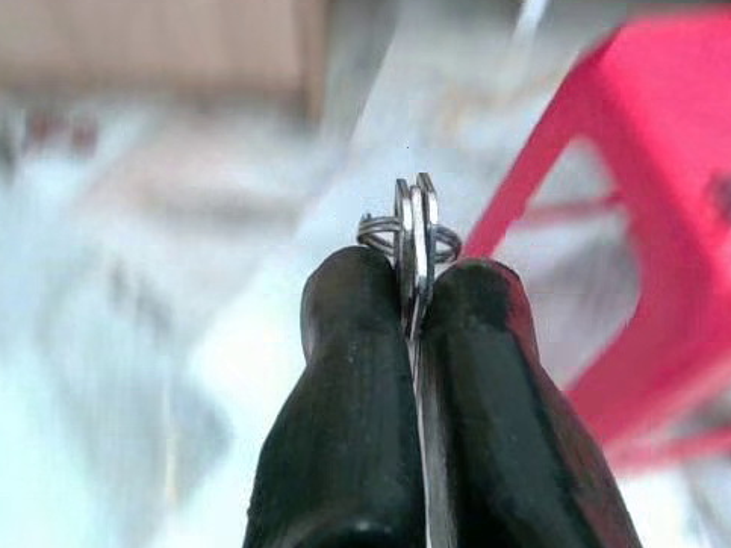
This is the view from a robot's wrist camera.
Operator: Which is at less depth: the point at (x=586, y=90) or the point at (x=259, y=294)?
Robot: The point at (x=586, y=90)
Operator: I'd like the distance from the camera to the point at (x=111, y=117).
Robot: 101.5 cm
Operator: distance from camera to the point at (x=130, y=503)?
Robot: 72.8 cm
